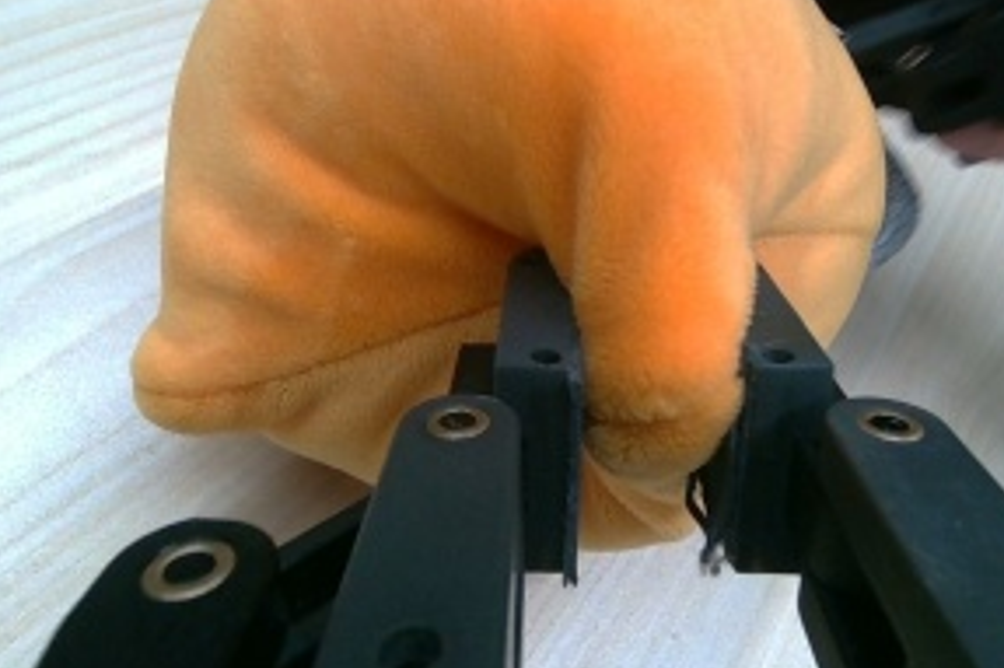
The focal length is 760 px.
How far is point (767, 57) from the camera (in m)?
0.085
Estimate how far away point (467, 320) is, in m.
0.105
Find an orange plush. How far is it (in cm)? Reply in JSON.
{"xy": [491, 113], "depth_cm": 8.3}
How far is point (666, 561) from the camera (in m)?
0.173
